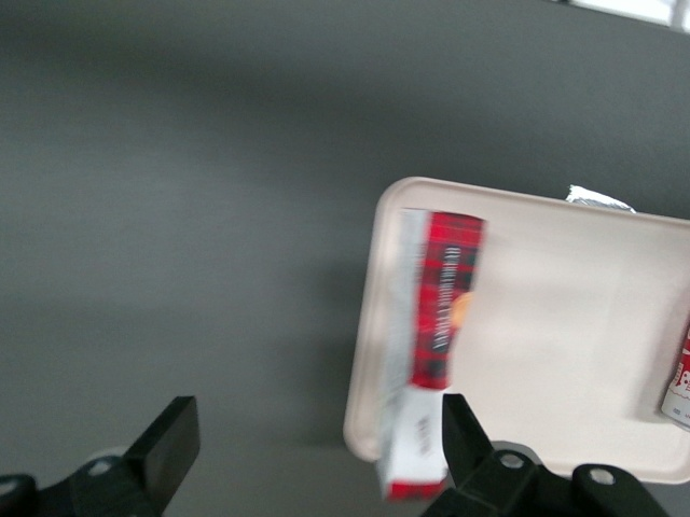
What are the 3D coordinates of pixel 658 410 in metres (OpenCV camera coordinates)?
(0.316, 0.150, 0.424)

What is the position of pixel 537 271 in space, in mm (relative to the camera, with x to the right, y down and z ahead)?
(178, 7, 392)

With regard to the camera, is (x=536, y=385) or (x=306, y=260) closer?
(x=306, y=260)

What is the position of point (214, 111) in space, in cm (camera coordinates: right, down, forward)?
(-11.2, -12.7, 34.7)

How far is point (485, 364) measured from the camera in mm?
399

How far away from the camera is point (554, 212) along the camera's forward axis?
38.6 centimetres

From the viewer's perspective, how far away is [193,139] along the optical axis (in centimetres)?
34.8

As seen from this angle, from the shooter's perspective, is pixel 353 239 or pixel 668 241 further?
pixel 668 241

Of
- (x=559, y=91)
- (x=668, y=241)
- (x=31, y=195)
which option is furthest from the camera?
(x=668, y=241)

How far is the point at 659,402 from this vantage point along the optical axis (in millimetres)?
423

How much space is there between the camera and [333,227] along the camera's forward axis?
369 millimetres

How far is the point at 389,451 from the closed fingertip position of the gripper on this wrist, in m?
0.165

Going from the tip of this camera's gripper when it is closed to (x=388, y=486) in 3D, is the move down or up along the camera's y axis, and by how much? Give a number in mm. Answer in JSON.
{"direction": "down", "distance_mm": 107}

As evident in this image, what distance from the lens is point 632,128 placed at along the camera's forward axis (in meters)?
0.385

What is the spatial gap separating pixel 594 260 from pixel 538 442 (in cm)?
18.8

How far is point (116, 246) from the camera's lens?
0.353 metres

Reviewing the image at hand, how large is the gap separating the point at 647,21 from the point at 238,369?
48.2 centimetres

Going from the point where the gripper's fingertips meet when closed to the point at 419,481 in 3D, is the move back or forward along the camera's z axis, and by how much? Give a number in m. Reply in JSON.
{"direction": "forward", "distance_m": 0.135}

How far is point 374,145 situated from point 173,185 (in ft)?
0.574

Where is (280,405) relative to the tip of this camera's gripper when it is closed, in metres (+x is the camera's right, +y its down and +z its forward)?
(-0.050, 0.078, 0.222)

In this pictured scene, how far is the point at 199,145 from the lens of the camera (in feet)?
1.146

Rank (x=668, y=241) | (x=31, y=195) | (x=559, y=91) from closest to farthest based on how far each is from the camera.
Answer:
(x=31, y=195) < (x=559, y=91) < (x=668, y=241)

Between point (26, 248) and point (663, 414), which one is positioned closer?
point (26, 248)

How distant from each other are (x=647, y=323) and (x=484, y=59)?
0.983 feet

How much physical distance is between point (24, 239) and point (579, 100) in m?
0.496

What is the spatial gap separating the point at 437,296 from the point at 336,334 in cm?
13.2

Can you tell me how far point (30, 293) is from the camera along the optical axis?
35.1 centimetres
